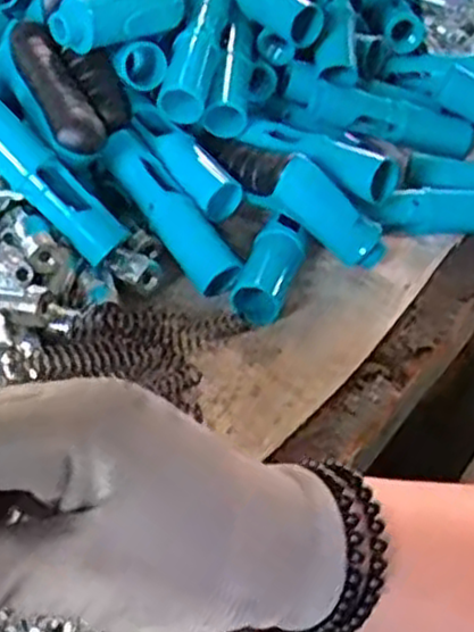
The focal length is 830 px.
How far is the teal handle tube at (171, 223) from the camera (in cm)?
51.3
